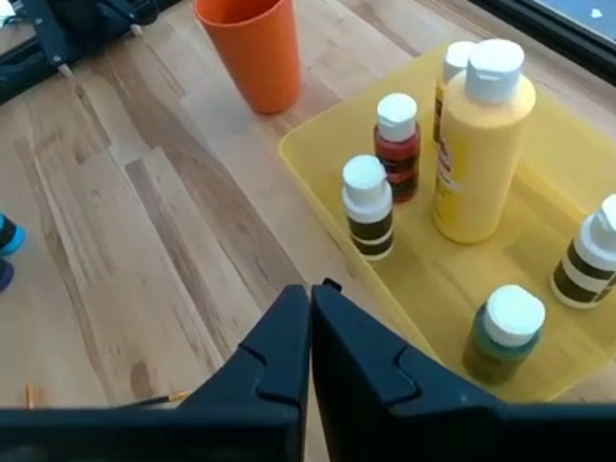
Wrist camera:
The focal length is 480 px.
Estimate how far from the lens the spot at pixel (58, 39) is. Answer in centimetres. Roughly is fine. Tell me briefly.
Answer:
Estimated at 59 centimetres.
Estimate how far from the lens the spot at pixel (447, 252) is. Answer in centimetres. Roughly is fine. Tell me briefly.
Answer:
Estimated at 38 centimetres.
Estimate how far from the lens the spot at pixel (399, 55) is. Answer in centimetres. Roughly is fine. Tell me briefly.
Answer:
Estimated at 50 centimetres.
Estimate how far from the lens the spot at pixel (424, 286) is. Answer in centimetres. Roughly is fine. Tell me briefly.
Answer:
Estimated at 37 centimetres.
Estimate how far from the lens the spot at pixel (290, 212) is. Answer in centimetres. Roughly is fine. Tell me briefly.
Answer:
Estimated at 43 centimetres.
Estimate how far from the lens the spot at pixel (363, 295) is. Answer in centimetres. Roughly is fine. Tell me briefly.
Answer:
Estimated at 38 centimetres.
